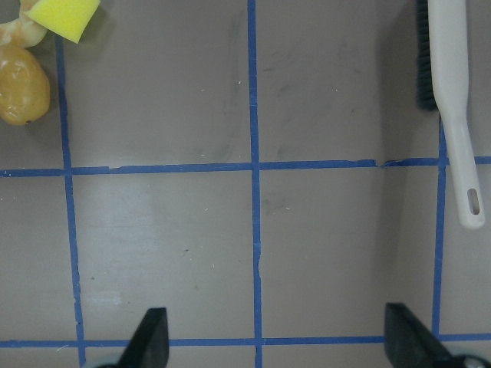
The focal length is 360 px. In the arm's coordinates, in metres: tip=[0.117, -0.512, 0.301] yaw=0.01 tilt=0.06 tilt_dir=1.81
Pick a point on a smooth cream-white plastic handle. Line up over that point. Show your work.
Smooth cream-white plastic handle: at (447, 14)
Spot straight below the gripper: (261, 218)
Error right in the image: about 0.207 m
Error up in the image: about 0.228 m
Image right, in the arm's axes = (cos(yaw), sin(yaw)) = (cos(0.01), sin(0.01)) = (1.000, 0.010)
Image up, in the arm's axes = (-sin(yaw), cos(yaw)) = (-0.010, 1.000)
Move = error right * image right + error up * image up = 0.207 * (1.000, 0.010) + 0.228 * (-0.010, 1.000) = (0.205, 0.230) m
Target = tip + move = (0.117, -0.512) + (0.205, 0.230) = (0.322, -0.282) m
Distance to move = sqrt(0.205^2 + 0.230^2) = 0.308 m
Lined up to begin with (within 0.02 m)? 0.308 >= 0.02, so no
